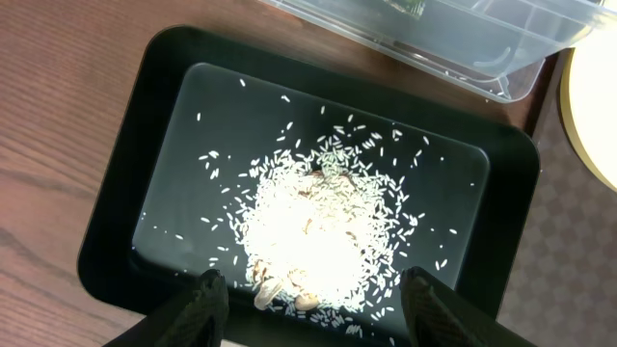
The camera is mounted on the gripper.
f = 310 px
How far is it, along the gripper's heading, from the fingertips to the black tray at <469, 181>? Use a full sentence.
The forward offset of the black tray at <469, 181> from the gripper's fingertips along the tool axis is 0.143 meters.
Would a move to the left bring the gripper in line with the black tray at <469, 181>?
no
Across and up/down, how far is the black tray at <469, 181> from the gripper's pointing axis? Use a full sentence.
To center the black tray at <469, 181> on the tool axis, the gripper moves 0.123 meters right and 0.039 meters down.
